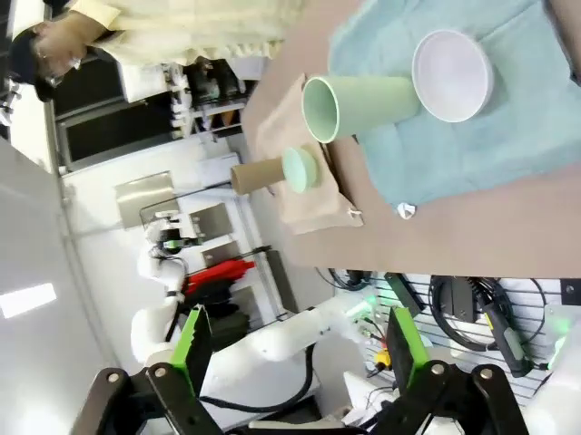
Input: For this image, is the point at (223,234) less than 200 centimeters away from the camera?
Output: No.
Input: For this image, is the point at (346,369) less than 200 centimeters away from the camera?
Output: No.
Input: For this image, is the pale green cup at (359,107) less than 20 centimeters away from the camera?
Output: No.
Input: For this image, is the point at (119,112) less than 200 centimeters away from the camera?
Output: No.
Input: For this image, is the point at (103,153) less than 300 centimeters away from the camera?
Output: No.
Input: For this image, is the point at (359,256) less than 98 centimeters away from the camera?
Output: Yes.
